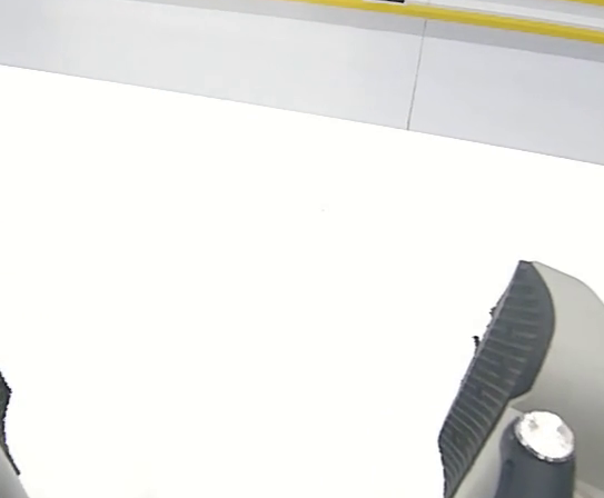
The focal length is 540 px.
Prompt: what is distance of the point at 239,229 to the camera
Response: about 35.9 centimeters

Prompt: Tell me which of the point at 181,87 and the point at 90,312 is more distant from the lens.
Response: the point at 181,87

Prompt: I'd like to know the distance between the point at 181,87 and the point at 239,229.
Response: about 132.6 centimeters

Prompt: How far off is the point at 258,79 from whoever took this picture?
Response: about 160.0 centimeters

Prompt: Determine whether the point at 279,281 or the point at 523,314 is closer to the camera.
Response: the point at 523,314

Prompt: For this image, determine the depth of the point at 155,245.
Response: about 34.7 centimeters

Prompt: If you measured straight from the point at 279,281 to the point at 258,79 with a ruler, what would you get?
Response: about 136.8 centimeters

